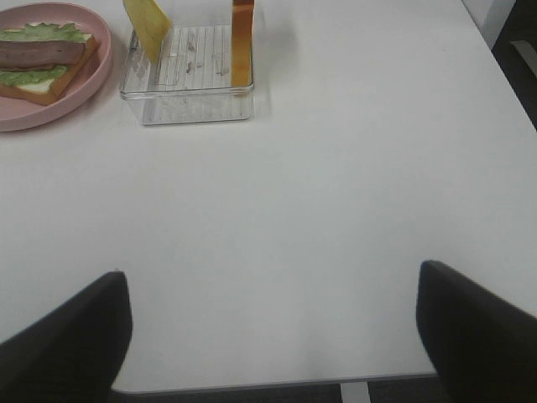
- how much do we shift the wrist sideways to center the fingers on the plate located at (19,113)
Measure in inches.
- 10.2 inches left.
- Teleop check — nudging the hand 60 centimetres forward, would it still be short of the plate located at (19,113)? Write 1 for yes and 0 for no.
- 0
